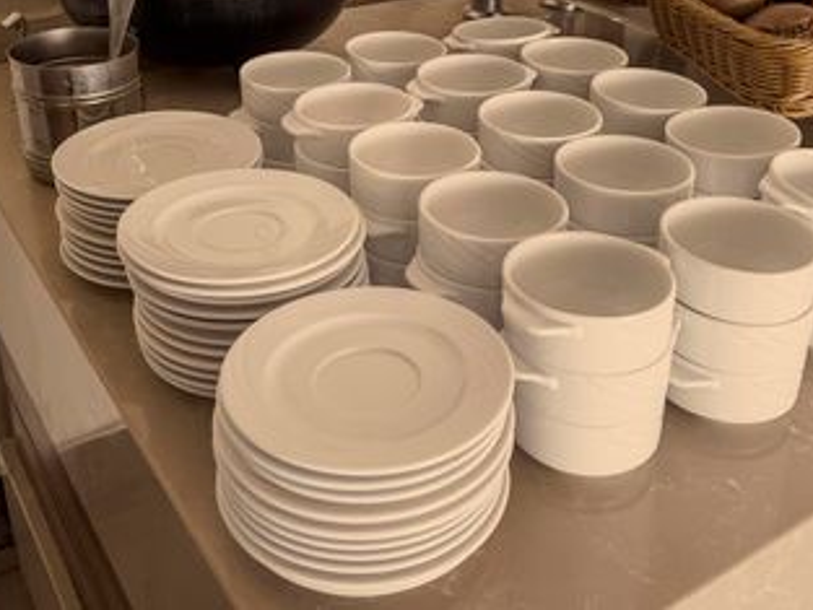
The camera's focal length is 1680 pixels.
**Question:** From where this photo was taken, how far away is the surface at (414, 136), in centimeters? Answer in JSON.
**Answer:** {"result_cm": 132.6}

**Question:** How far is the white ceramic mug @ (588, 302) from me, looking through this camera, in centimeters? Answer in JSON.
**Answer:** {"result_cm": 114.1}

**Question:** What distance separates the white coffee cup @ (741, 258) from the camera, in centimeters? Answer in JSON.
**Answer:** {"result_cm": 119.4}

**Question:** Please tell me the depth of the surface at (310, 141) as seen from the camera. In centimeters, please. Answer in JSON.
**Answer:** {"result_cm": 133.0}

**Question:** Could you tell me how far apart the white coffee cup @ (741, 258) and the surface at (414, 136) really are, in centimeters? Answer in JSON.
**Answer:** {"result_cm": 28.4}

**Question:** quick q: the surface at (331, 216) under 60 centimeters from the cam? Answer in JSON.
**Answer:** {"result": false}

